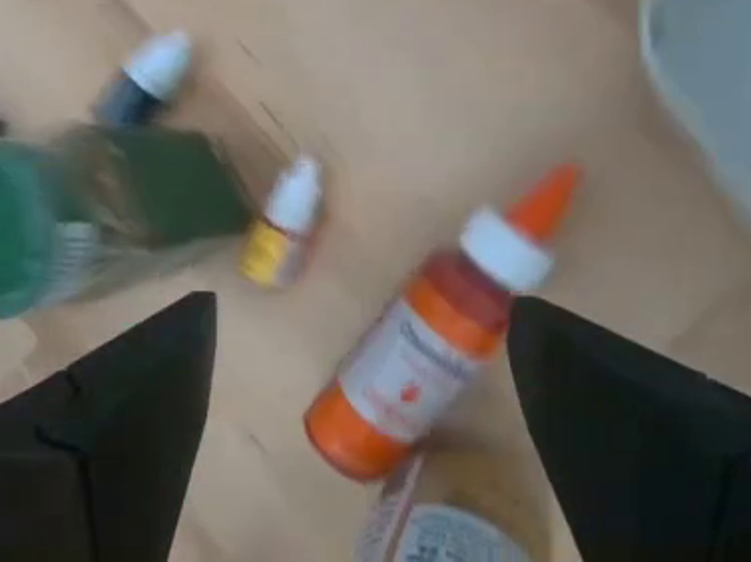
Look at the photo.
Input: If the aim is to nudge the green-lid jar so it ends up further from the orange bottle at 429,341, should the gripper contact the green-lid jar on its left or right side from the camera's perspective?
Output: Right.
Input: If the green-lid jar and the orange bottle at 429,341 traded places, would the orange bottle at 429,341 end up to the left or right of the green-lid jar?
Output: Left.
